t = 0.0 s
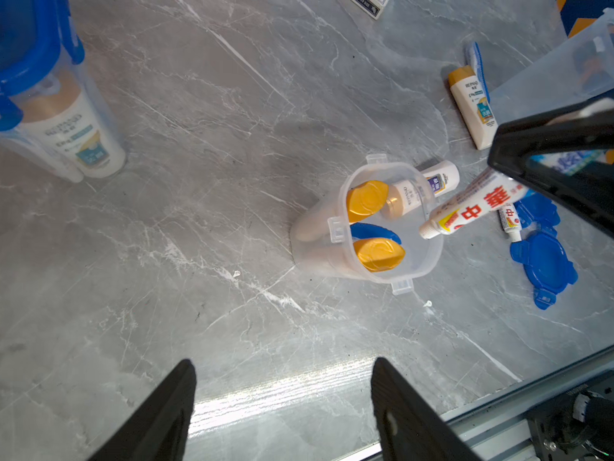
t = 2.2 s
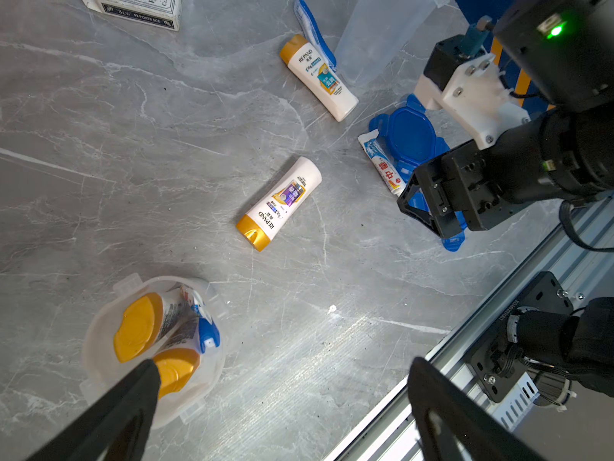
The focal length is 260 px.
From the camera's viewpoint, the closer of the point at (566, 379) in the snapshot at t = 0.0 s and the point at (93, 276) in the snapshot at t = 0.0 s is the point at (93, 276) in the snapshot at t = 0.0 s.
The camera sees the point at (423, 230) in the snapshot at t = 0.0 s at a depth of 0.200 metres.
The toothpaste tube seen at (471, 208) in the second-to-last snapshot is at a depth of 0.172 metres.
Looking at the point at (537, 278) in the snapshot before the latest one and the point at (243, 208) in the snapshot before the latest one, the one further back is the point at (537, 278) in the snapshot before the latest one.
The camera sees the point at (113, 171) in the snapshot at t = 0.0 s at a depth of 0.235 metres.
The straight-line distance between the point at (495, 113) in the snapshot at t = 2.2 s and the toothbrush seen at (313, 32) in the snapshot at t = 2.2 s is 0.261 metres.
